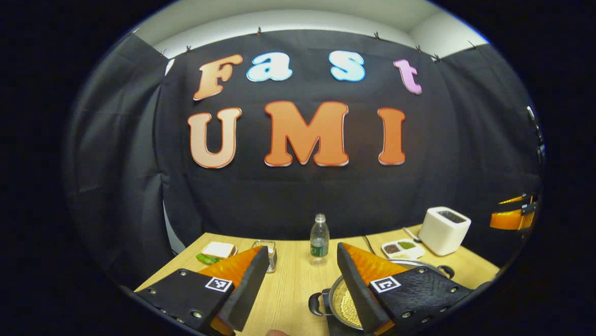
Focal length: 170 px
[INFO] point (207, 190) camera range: 29.2 in.
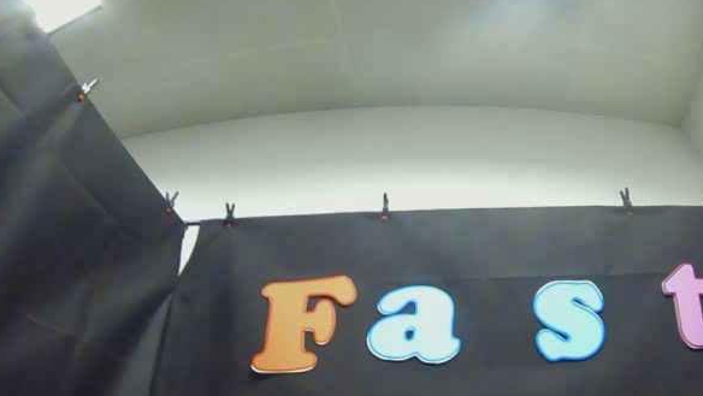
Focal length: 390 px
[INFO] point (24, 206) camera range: 18.5 in.
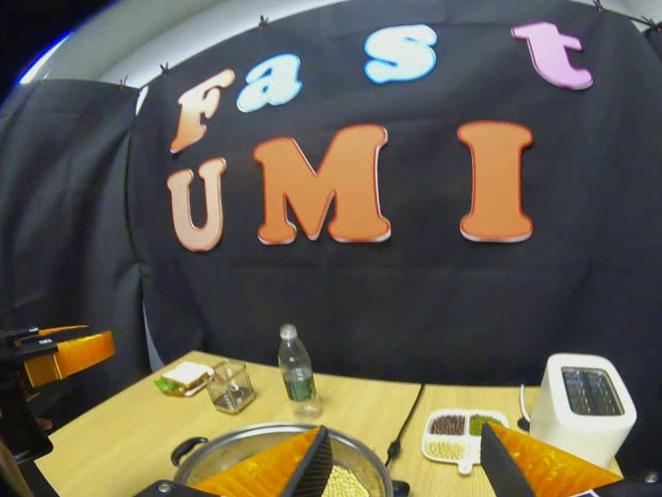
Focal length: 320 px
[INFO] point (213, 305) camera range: 37.2 in.
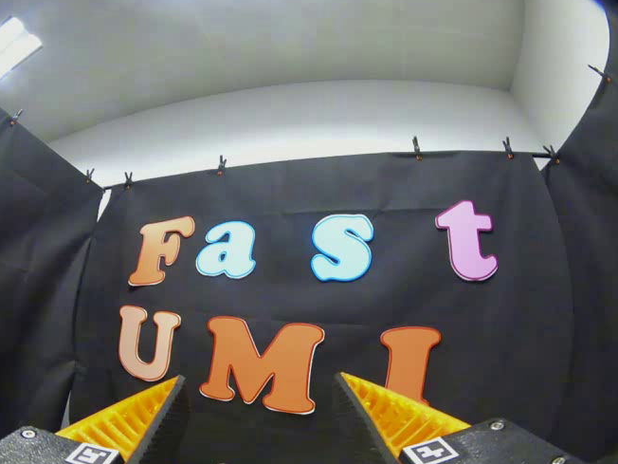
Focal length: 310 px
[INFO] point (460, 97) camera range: 95.6 in.
